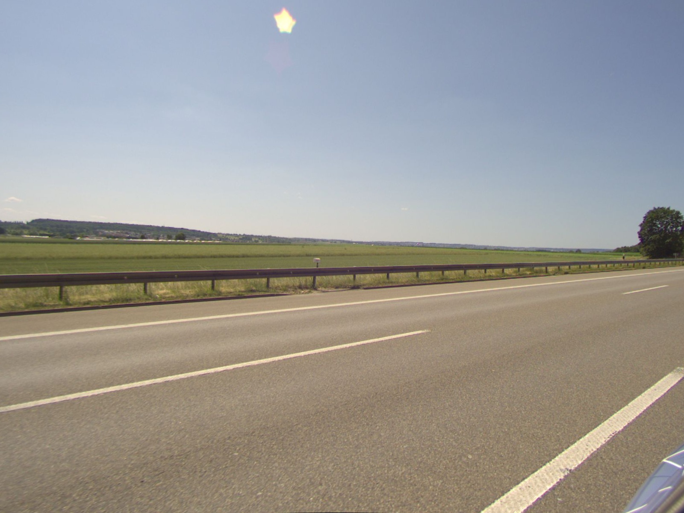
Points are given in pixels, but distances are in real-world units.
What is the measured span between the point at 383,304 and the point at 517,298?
4761mm

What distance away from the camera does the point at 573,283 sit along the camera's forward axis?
2094 cm

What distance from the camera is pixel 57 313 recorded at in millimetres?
9711

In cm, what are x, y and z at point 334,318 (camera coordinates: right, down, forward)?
(-16, 131, 938)

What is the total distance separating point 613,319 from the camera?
961 centimetres

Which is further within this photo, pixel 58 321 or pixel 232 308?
pixel 232 308

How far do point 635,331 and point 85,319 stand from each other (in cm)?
1102

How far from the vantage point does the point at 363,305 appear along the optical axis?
11682 millimetres

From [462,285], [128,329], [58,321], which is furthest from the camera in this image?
[462,285]

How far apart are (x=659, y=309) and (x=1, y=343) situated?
47.3 feet

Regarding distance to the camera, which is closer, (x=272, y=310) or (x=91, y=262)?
(x=272, y=310)

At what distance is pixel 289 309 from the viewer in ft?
35.0

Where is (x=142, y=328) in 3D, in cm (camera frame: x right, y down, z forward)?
(-379, 131, 803)

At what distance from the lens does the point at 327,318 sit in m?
9.40

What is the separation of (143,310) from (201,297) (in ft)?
6.49

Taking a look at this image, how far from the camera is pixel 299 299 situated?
42.3 feet

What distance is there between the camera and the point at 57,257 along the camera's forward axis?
56.2 metres

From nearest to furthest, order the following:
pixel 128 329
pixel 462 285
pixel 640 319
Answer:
pixel 128 329, pixel 640 319, pixel 462 285

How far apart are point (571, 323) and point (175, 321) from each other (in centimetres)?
836

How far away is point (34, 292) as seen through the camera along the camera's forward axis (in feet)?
34.0

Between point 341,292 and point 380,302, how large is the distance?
3.15 m

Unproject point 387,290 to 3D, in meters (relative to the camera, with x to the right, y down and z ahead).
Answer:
(1.76, 1.22, 16.25)

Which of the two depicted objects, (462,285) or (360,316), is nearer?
(360,316)
